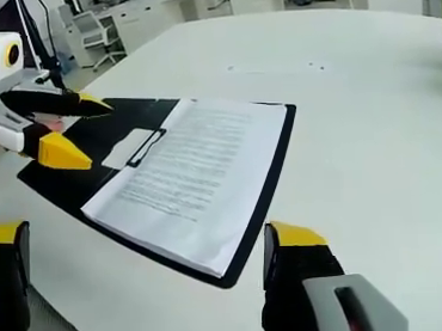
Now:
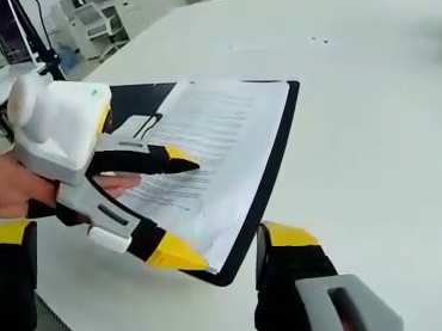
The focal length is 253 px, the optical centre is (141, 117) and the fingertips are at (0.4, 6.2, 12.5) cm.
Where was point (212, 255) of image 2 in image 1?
[216, 261]
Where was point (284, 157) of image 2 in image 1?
[282, 174]
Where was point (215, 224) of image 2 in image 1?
[219, 233]
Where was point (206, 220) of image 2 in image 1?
[210, 230]
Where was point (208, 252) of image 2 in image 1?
[213, 259]
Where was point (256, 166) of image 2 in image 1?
[255, 180]
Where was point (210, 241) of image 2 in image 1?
[214, 249]
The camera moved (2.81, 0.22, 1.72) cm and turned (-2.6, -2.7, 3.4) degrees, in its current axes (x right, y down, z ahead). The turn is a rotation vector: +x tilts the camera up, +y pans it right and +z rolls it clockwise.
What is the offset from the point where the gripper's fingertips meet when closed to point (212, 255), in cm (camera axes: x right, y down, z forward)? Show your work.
Match in image 1: (216, 261)
Lens distortion: too large to triangulate
Depth ≈ 19.8 cm
Right of the camera ≈ 6.3 cm
Down from the camera ≈ 12.4 cm
Offset = (right, down, depth) − fingertips = (6.3, 12.4, 19.8) − (0.4, 6.2, 12.5) = (5.9, 6.2, 7.3) cm
Would the fingertips close on that exact spot? no
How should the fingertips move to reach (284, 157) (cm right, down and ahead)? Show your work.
Match in image 1: (282, 174)
Lens distortion: too large to triangulate
Depth ≈ 25.6 cm
Right of the camera ≈ 16.5 cm
Down from the camera ≈ 4.5 cm
Offset = (right, down, depth) − fingertips = (16.5, 4.5, 25.6) − (0.4, 6.2, 12.5) = (16.1, -1.7, 13.1) cm
Would the fingertips close on that exact spot? no
